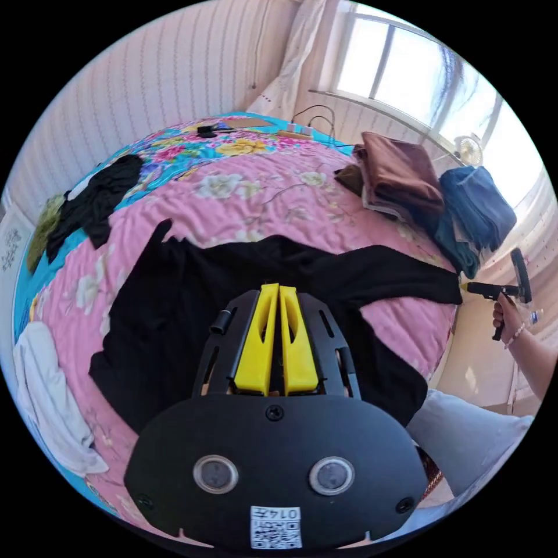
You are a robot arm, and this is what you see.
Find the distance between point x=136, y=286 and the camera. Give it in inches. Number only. 10.3
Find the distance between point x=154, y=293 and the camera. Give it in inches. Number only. 10.7
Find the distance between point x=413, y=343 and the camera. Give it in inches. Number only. 12.1
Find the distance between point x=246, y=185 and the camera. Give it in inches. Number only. 17.9
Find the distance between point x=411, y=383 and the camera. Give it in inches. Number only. 10.1
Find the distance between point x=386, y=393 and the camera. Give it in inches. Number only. 9.7
